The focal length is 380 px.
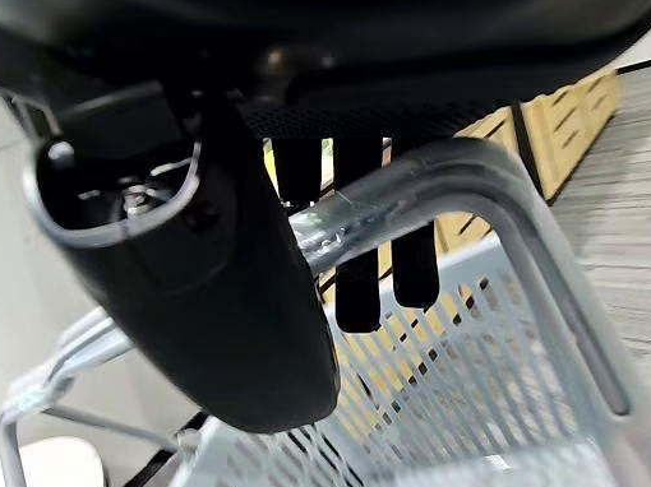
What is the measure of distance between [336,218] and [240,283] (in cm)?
3.5

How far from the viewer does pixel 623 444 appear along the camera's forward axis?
11.1 centimetres

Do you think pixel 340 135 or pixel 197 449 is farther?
pixel 197 449

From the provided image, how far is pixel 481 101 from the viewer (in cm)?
6.4

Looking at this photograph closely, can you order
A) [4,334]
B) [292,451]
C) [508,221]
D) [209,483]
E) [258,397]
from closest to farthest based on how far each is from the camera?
[258,397]
[508,221]
[209,483]
[292,451]
[4,334]

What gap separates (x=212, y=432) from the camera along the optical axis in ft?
0.861

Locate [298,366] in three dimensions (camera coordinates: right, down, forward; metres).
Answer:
(-0.006, 0.025, 0.076)

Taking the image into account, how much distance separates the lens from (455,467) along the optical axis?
1.148ft

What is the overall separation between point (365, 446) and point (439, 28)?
0.367 metres

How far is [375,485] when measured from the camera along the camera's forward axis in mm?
356

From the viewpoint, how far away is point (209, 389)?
7.3 cm

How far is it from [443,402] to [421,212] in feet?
0.995

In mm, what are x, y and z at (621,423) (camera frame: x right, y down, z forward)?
(88, 54, 111)

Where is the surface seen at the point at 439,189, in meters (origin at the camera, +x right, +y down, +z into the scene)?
(0.026, -0.012, 0.087)

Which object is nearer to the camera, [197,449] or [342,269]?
[342,269]

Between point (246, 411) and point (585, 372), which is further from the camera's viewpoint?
point (585, 372)

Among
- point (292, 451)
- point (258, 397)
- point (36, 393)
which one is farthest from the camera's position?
point (292, 451)

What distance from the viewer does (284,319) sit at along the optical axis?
70 millimetres

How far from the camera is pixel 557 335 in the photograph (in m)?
0.115

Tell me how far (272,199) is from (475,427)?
0.363 m

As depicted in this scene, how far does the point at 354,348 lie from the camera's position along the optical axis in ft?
1.146

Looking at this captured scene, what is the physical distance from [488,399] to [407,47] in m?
0.359

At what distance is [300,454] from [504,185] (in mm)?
299
